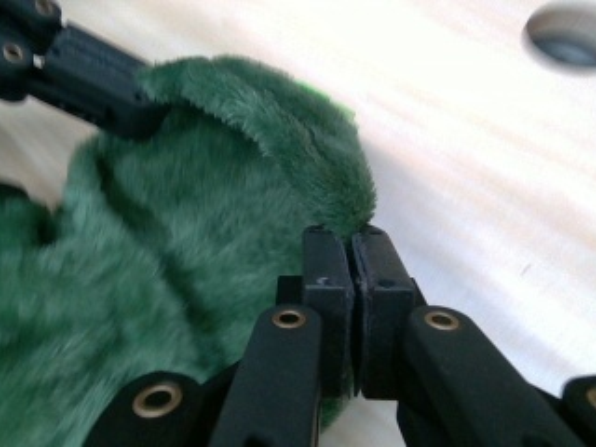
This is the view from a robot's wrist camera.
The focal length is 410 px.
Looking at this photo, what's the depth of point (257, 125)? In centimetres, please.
9.3cm

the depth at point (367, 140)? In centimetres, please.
18.3cm

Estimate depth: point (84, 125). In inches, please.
8.1in

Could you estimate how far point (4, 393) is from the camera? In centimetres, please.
9.4cm

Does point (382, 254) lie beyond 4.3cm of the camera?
yes

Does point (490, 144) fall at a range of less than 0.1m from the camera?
no

